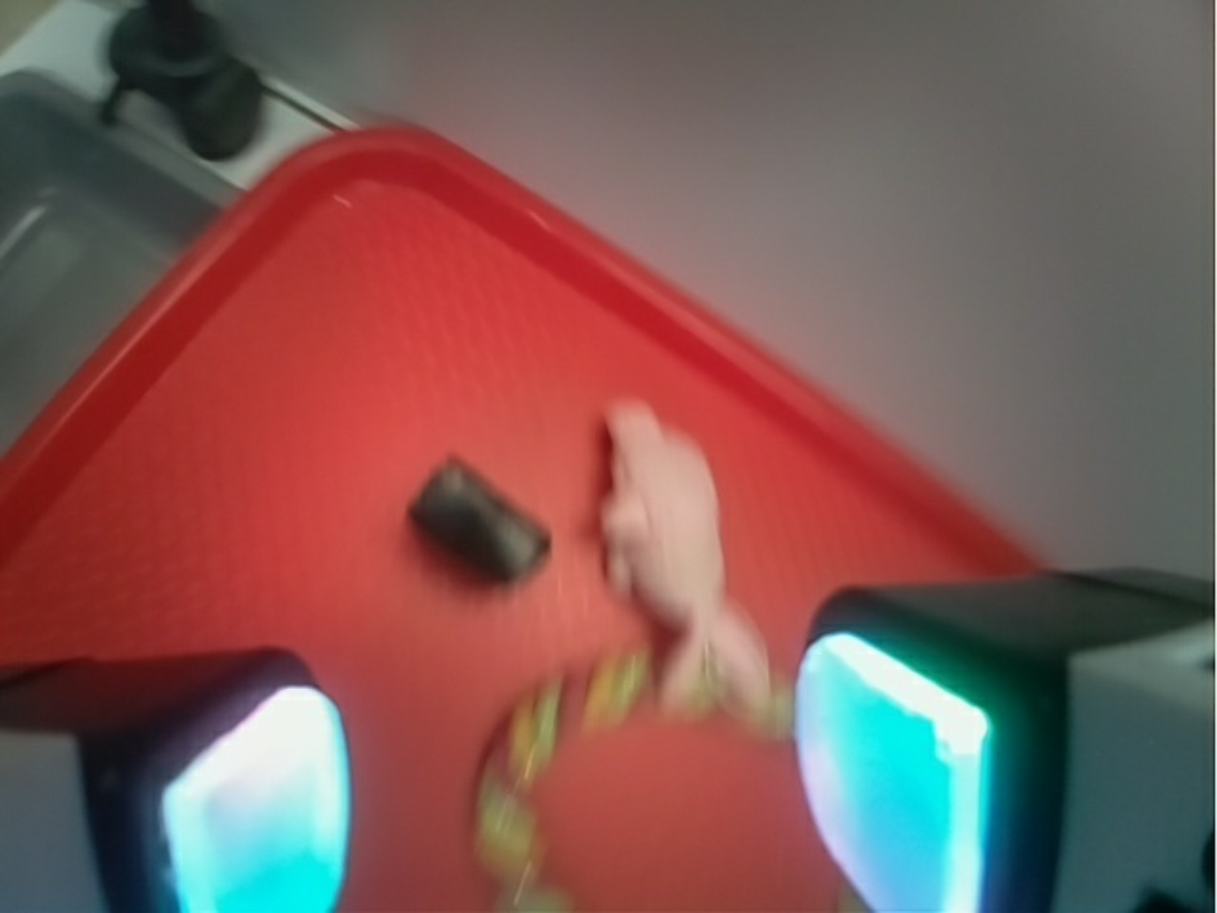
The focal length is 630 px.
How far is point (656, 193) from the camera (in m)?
0.237
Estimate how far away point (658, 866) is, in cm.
21.5
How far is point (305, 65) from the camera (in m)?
0.241
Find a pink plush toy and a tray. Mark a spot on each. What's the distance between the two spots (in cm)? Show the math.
Pink plush toy: pixel (660, 508), depth ≈ 22.4 cm
Tray: pixel (390, 312), depth ≈ 24.5 cm
Offset in the image plane ≈ 12.8 cm
Depth offset = 24.5 - 22.4 = 2.1 cm
Straight-line distance = sqrt(offset in the image plane^2 + depth offset^2) = sqrt(12.8^2 + 2.1^2) = 13.0 cm
